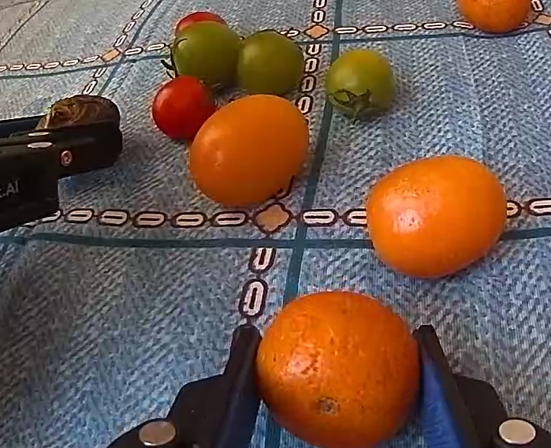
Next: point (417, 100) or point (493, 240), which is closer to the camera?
point (493, 240)

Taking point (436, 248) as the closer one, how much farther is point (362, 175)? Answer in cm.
4.8 cm

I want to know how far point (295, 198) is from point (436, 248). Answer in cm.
6.1 cm

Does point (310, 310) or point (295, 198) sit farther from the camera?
point (295, 198)

